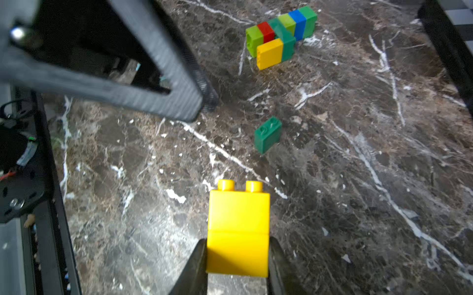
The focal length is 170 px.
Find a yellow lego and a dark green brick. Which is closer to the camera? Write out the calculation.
Yellow lego: pixel (239, 210), depth ≈ 8.5 cm
Dark green brick: pixel (268, 132), depth ≈ 19.4 cm
Depths: 8.5 < 19.4
Closer to the camera: yellow lego
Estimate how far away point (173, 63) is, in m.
0.071
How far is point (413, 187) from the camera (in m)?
0.187
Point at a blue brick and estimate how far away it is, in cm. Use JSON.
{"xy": [298, 16], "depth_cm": 27.9}
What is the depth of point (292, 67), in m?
0.280
